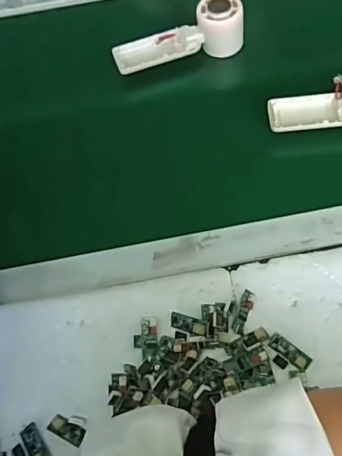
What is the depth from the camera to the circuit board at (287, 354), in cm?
38.4
